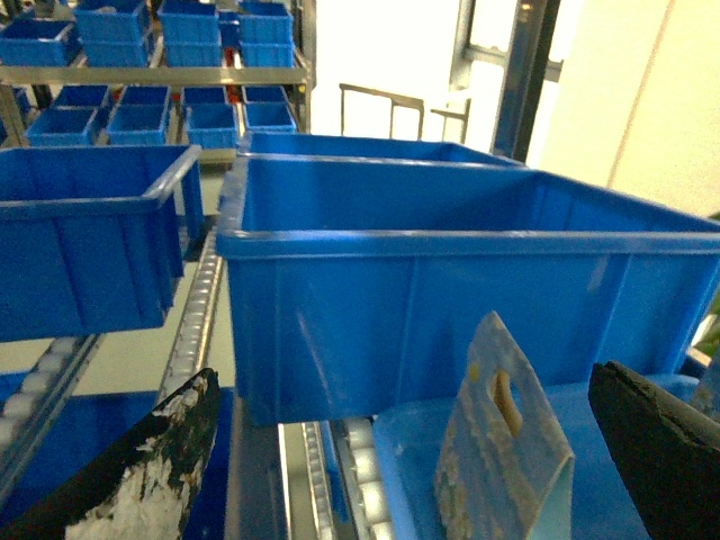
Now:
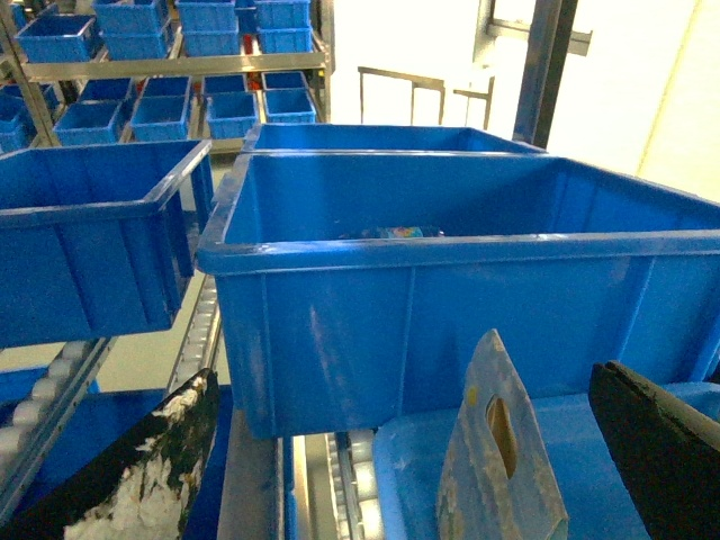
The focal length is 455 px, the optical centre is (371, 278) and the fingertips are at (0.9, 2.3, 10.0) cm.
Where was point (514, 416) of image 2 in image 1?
[517, 383]
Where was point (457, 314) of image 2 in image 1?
[453, 305]
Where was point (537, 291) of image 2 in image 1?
[525, 285]
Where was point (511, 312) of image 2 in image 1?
[501, 304]
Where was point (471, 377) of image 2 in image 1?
[473, 355]
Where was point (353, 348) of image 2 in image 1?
[357, 335]
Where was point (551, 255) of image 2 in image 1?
[539, 251]
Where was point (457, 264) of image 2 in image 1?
[455, 256]
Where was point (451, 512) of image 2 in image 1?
[452, 485]
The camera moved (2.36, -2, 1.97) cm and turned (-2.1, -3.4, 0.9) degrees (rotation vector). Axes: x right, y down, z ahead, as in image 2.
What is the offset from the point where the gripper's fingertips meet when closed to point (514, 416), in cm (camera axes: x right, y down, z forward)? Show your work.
In image 1: (517, 383)
Lens distortion: small
Without the rotation = (517, 383) rotated by (2.1, 3.4, -0.9) degrees = (548, 365)
Parallax in y = 365 - 416 = -51 px
Pixels from centre = 365 - 278 = 87 px
Depth = (focal length · move down - pixels from centre · move ahead) / parallax = (455 · (-2) - 87 · 1.97) / (-51) = (-910 - 171.39) / (-51) = -1081.39 / (-51) = 21.2 cm
Right of the camera = (x - centre x) · depth / focal length = (514 - 371) · 21.2 / 455 = 6.7 cm
Down from the camera = (y - centre y) · depth / focal length = (416 - 278) · 21.2 / 455 = 6.4 cm
From the fingertips = (right, down, depth) - fingertips = (6.7, 6.4, 21.2) - (0.9, 2.3, 10.0) = (5.8, 4.1, 11.2) cm
If I closed now, would that point be between the fingertips? no
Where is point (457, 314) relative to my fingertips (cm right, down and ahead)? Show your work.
In image 1: (453, 305)
Lens distortion: small
Without the rotation = (453, 305) rotated by (2.1, 3.4, -0.9) degrees = (481, 287)
Parallax in y = 287 - 314 = -27 px
Pixels from centre = 287 - 278 = 9 px
Depth = (focal length · move down - pixels from centre · move ahead) / parallax = (455 · (-2) - 9 · 1.97) / (-27) = (-910 - 17.73) / (-27) = -927.73 / (-27) = 34.4 cm
Right of the camera = (x - centre x) · depth / focal length = (457 - 371) · 34.4 / 455 = 6.5 cm
Down from the camera = (y - centre y) · depth / focal length = (314 - 278) · 34.4 / 455 = 2.7 cm
From the fingertips = (right, down, depth) - fingertips = (6.5, 2.7, 34.4) - (0.9, 2.3, 10.0) = (5.6, 0.4, 24.4) cm
If I closed now, would that point be between the fingertips? no
